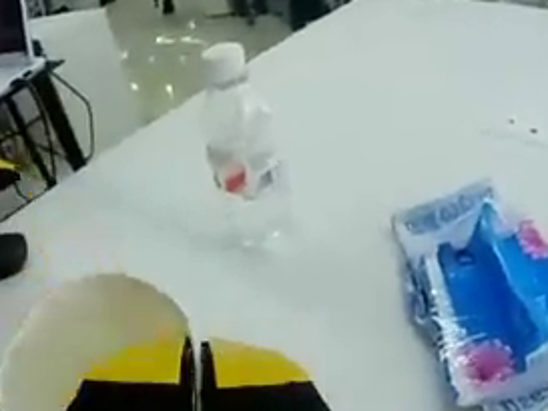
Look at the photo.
Q1. which is nearer, the surface at column 392, row 1 or the surface at column 207, row 15
Answer in JSON.
A1. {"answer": "surface at column 392, row 1"}

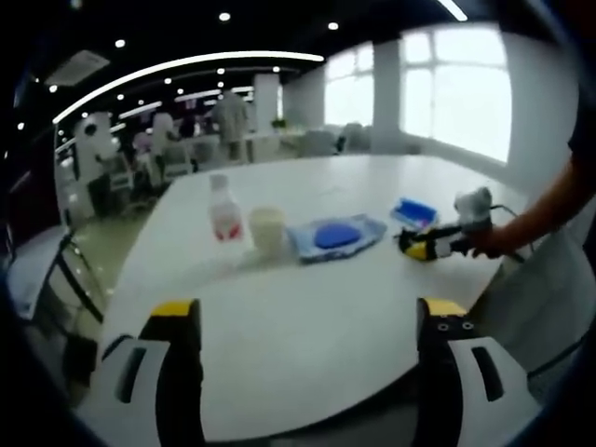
Q2. which is nearer, the surface at column 340, row 115 or the surface at column 223, row 138
Answer in JSON.
A2. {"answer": "surface at column 223, row 138"}

